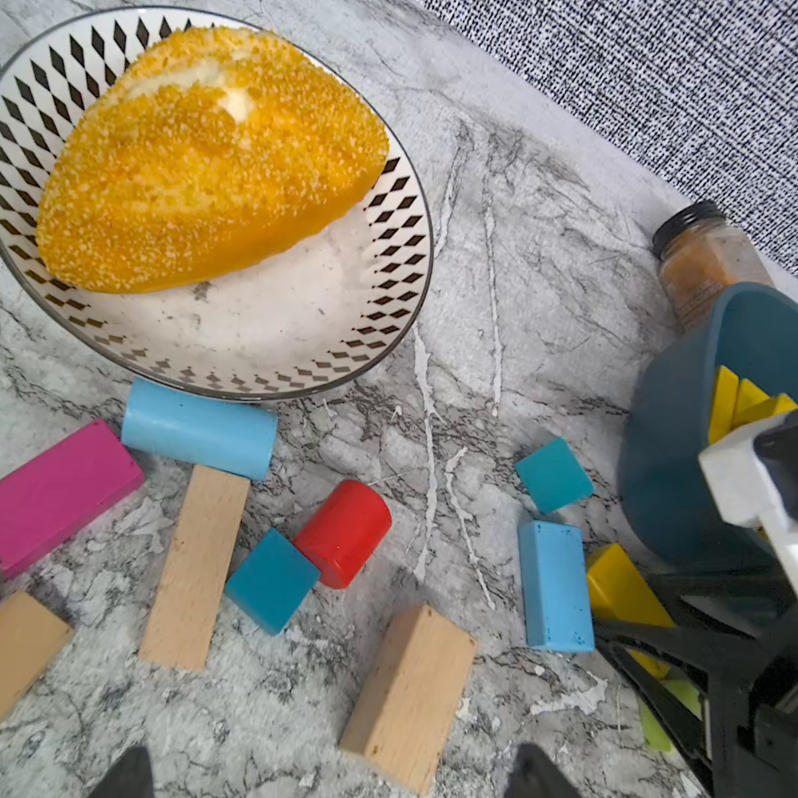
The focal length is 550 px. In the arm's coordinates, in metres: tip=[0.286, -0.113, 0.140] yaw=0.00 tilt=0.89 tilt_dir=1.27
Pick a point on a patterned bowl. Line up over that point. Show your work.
Patterned bowl: pixel (372, 332)
Spot straight below the gripper: (208, 724)
Offset right in the picture ~ 0.061 m
Offset up in the picture ~ 0.157 m
Picture right, in the arm's axes = (cos(yaw), sin(yaw)) = (cos(0.00), sin(0.00)) = (1.000, 0.000)
Picture up, in the arm's axes = (-sin(yaw), cos(yaw)) = (0.000, 1.000)
Move = offset right * picture right + offset up * picture up = 0.061 * (1.000, 0.000) + 0.157 * (0.000, 1.000) = (0.061, 0.157) m
Goal = tip + move = (0.286, -0.113) + (0.061, 0.157) = (0.347, 0.044) m
Distance to move = sqrt(0.061**2 + 0.157**2) = 0.168 m
Lined up to begin with (within 0.02 m)? 0.168 >= 0.02, so no
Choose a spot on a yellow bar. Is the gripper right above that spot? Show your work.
Yellow bar: pixel (619, 589)
Spot straight below the gripper: (208, 724)
Offset right in the picture ~ 0.196 m
Offset up in the picture ~ 0.054 m
Picture right, in the arm's axes = (cos(yaw), sin(yaw)) = (cos(0.00), sin(0.00)) = (1.000, 0.000)
Picture up, in the arm's axes = (-sin(yaw), cos(yaw)) = (0.000, 1.000)
Move = offset right * picture right + offset up * picture up = 0.196 * (1.000, 0.000) + 0.054 * (0.000, 1.000) = (0.196, 0.054) m
Goal = tip + move = (0.286, -0.113) + (0.196, 0.054) = (0.482, -0.059) m
Distance to move = sqrt(0.196**2 + 0.054**2) = 0.203 m
Lined up (within 0.02 m)? 0.203 >= 0.02, so no
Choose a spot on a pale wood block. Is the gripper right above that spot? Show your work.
Pale wood block: pixel (410, 695)
Spot straight below the gripper: (208, 724)
Offset right in the picture ~ 0.071 m
Offset up in the picture ~ 0.009 m
Picture right, in the arm's axes = (cos(yaw), sin(yaw)) = (cos(0.00), sin(0.00)) = (1.000, 0.000)
Picture up, in the arm's axes = (-sin(yaw), cos(yaw)) = (0.000, 1.000)
Move = offset right * picture right + offset up * picture up = 0.071 * (1.000, 0.000) + 0.009 * (0.000, 1.000) = (0.071, 0.009) m
Goal = tip + move = (0.286, -0.113) + (0.071, 0.009) = (0.357, -0.104) m
Distance to move = sqrt(0.071**2 + 0.009**2) = 0.072 m
Lined up (within 0.02 m)? 0.072 >= 0.02, so no
